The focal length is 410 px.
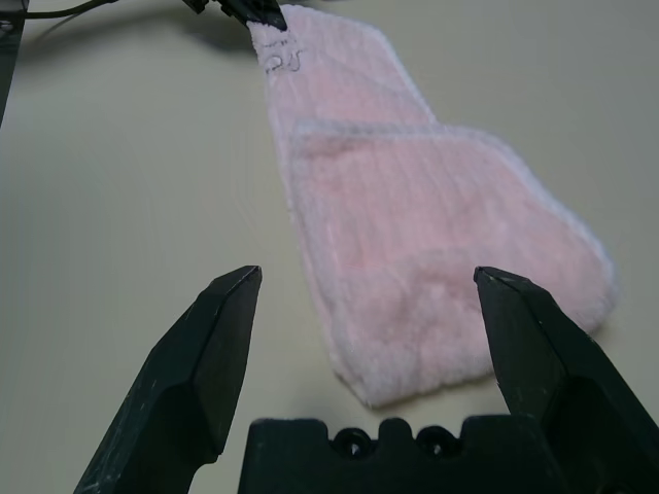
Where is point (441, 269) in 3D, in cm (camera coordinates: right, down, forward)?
(5.4, 1.0, 18.9)

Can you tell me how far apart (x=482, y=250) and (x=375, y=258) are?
0.05 meters

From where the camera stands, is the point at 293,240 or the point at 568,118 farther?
the point at 568,118

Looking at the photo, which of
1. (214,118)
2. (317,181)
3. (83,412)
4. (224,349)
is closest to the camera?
(224,349)

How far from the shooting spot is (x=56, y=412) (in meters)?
0.16

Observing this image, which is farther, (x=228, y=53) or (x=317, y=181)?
(x=228, y=53)

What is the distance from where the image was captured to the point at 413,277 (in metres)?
0.18

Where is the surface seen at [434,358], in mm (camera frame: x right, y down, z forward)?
(48, 49, 179)

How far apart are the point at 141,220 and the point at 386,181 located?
5.52 inches

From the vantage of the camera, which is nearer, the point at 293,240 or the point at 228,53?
the point at 293,240

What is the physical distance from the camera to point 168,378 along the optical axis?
0.248ft

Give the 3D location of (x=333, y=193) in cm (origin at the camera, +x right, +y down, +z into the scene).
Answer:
(0.4, -2.9, 21.6)

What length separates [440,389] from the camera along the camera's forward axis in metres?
0.18

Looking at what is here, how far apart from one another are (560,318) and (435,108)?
264 millimetres

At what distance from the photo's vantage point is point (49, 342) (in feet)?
0.59

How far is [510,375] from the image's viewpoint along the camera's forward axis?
9.7 centimetres

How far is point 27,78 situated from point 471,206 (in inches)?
13.84

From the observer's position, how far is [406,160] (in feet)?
0.77

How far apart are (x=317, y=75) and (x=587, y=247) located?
220 mm

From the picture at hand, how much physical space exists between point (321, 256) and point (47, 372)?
0.13 m

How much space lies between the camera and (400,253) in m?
0.20

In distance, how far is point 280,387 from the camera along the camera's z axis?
0.17 meters

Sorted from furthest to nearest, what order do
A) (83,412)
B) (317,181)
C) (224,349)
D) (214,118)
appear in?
(214,118) → (317,181) → (83,412) → (224,349)
